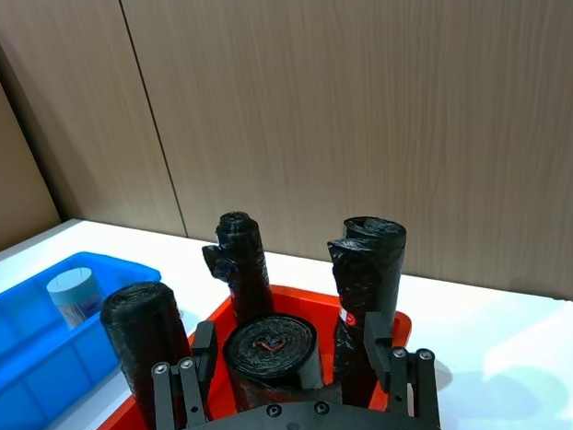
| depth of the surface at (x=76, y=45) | 0.612 metres |
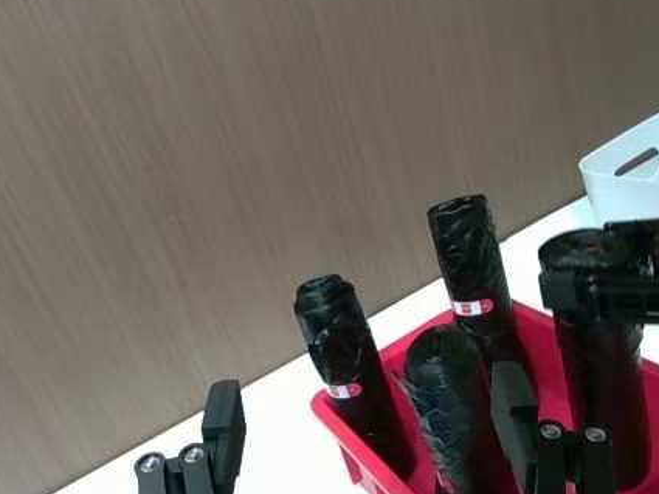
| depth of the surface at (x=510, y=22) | 0.645 metres |
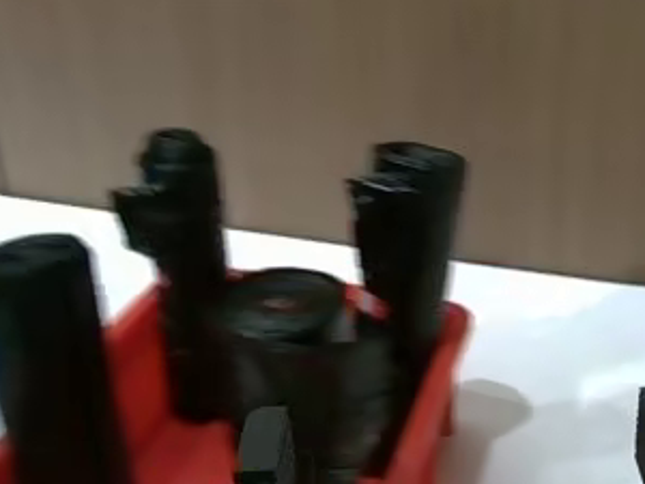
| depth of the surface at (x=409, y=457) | 0.358 metres |
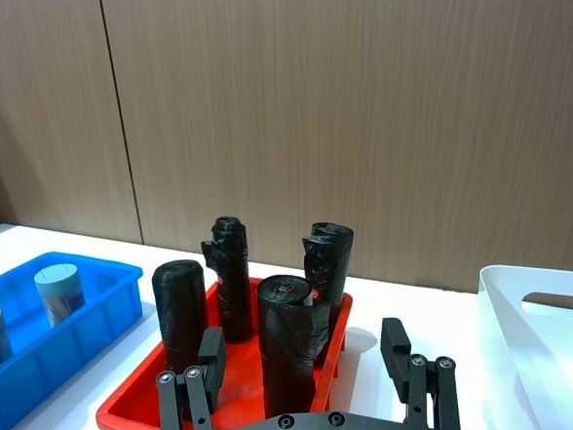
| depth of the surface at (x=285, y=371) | 0.320 metres |
